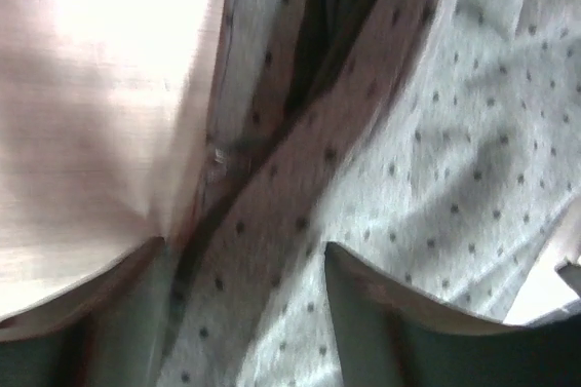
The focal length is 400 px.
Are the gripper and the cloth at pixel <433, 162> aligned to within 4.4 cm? no
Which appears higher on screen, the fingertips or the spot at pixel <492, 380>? the fingertips
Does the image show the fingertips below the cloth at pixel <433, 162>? yes
